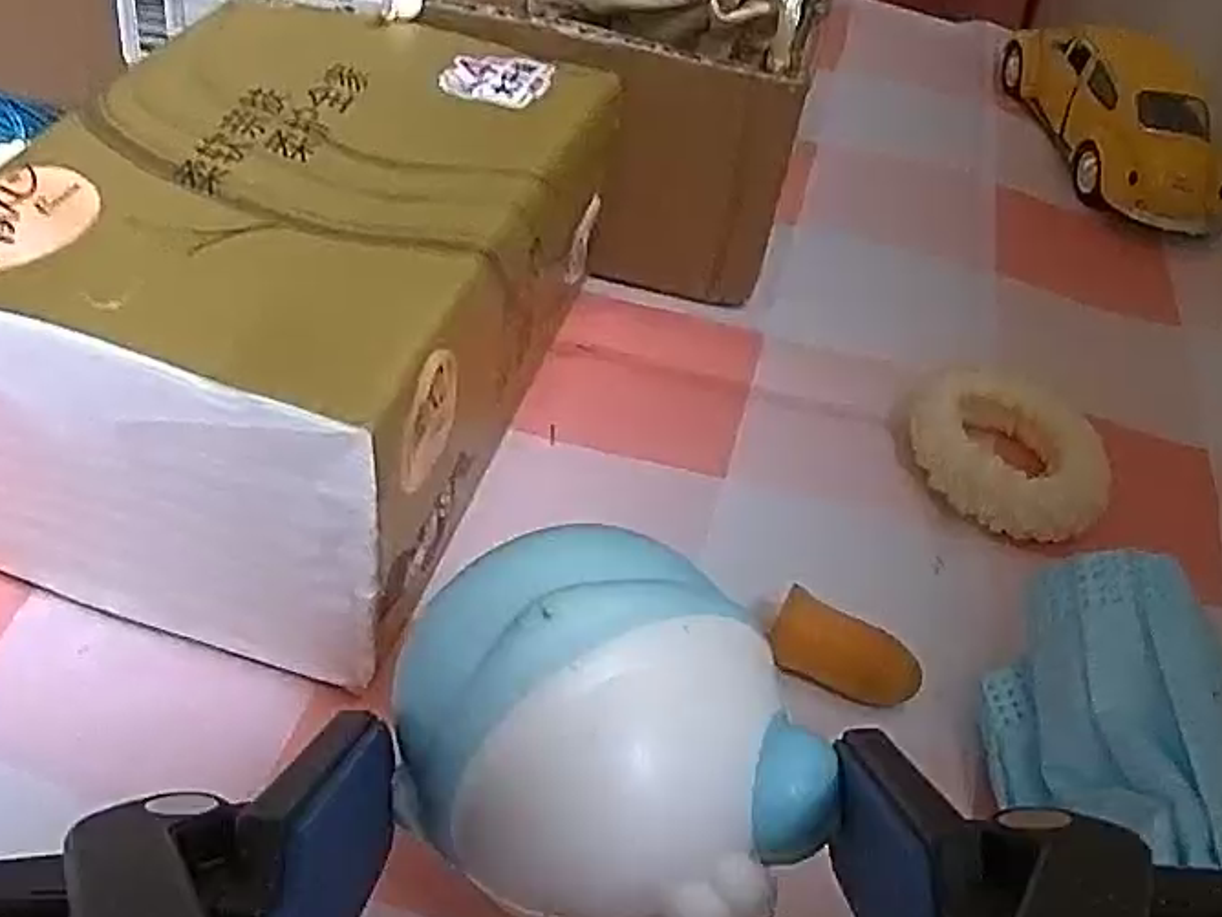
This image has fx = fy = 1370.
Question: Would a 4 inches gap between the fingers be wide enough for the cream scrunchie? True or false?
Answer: true

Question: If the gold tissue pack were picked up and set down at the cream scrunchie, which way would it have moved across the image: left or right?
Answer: right

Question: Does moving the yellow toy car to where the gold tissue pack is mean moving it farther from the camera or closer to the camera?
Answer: closer

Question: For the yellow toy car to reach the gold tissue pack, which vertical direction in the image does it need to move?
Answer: down

